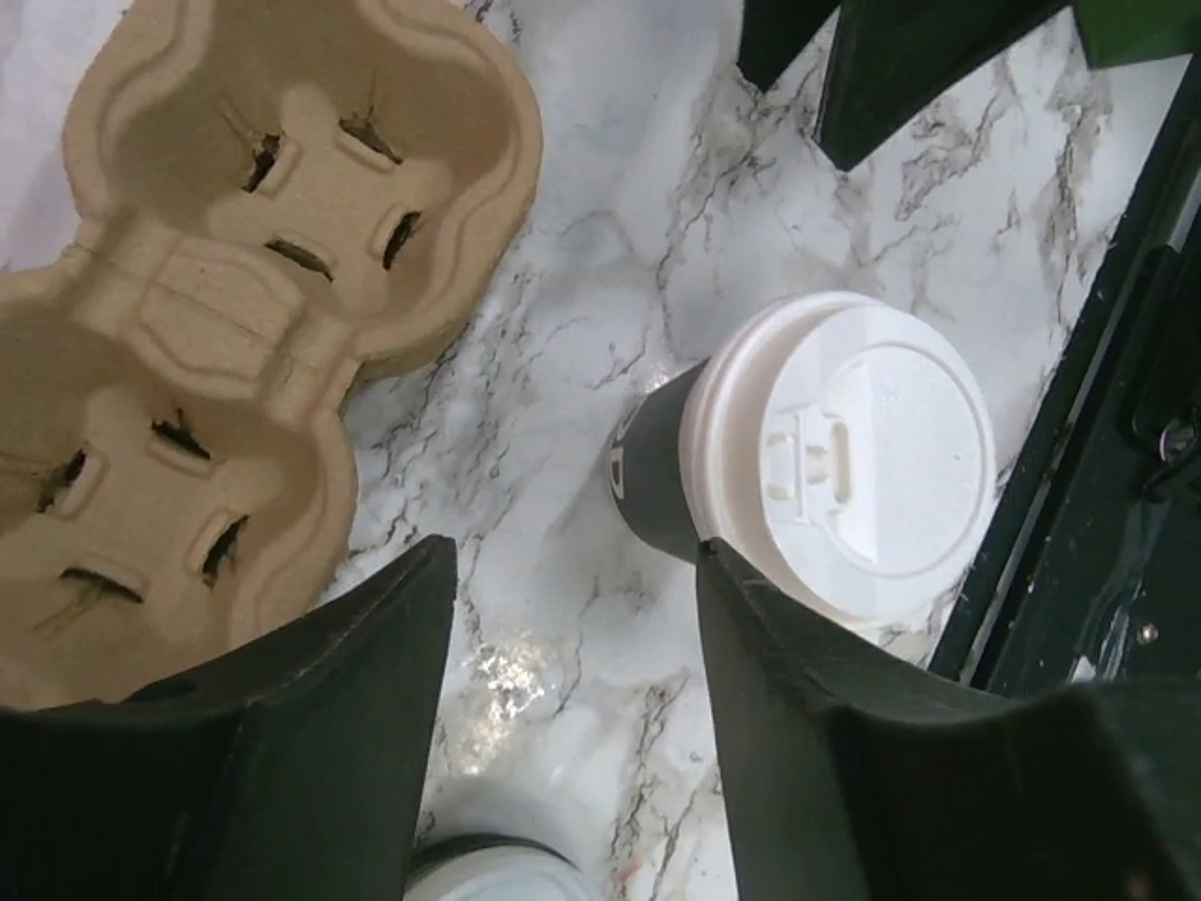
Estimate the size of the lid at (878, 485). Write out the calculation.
Actual size ≈ 7.7 cm
Endpoints: (870, 306), (884, 617)
Size in pixels = √((884 − 870)² + (617 − 306)²) = 311 px
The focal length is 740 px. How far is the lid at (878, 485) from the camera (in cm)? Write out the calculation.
Distance from the camera = focal length × actual size / size in pixels = 740 × 7.7 / 311 = 18.3 cm
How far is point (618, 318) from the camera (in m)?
0.288
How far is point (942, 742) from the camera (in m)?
0.044
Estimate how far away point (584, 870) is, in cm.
27.6
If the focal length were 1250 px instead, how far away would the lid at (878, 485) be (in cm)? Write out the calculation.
Distance from the camera = focal length × actual size / size in pixels = 1250 × 7.7 / 311 = 30.9 cm
